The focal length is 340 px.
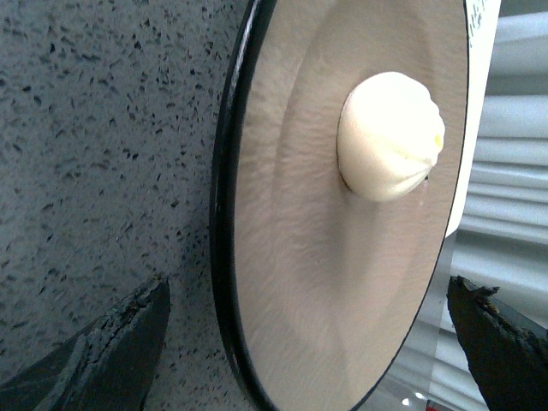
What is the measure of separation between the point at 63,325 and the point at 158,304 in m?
0.029

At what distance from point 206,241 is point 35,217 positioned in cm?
5.8

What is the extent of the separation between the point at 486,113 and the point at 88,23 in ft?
1.869

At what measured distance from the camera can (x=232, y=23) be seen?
0.124 metres

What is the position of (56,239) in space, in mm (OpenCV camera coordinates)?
(-58, 8, 90)

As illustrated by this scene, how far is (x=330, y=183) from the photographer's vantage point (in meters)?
0.156

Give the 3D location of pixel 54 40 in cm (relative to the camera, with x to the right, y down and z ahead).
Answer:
(-5.4, -4.1, 8.3)

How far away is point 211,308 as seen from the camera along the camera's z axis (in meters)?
0.139

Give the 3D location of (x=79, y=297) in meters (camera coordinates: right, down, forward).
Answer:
(-0.056, 0.025, 0.097)

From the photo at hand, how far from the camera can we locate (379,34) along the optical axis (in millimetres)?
159

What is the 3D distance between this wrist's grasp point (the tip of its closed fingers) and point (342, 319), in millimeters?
86

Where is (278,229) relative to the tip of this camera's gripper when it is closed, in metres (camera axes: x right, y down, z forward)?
(-0.006, -0.015, 0.029)

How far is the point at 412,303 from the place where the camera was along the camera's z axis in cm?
22.0

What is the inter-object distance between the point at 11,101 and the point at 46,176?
0.019 meters

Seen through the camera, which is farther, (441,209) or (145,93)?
(441,209)

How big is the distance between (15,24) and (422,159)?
136 mm

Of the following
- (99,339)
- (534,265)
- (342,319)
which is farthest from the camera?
(534,265)

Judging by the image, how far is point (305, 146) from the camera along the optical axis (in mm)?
137

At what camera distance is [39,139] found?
0.274ft

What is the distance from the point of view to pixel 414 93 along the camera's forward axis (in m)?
0.139

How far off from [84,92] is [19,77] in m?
0.014

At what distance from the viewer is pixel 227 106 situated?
0.220 ft

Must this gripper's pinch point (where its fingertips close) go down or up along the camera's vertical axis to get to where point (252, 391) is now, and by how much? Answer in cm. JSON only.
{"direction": "down", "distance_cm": 2.4}

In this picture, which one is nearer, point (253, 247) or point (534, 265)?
point (253, 247)

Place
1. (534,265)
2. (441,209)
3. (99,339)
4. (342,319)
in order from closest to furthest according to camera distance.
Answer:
(99,339)
(342,319)
(441,209)
(534,265)

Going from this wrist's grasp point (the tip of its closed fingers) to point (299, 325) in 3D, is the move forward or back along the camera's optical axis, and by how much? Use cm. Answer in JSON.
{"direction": "forward", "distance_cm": 3.8}

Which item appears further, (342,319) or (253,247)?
(342,319)
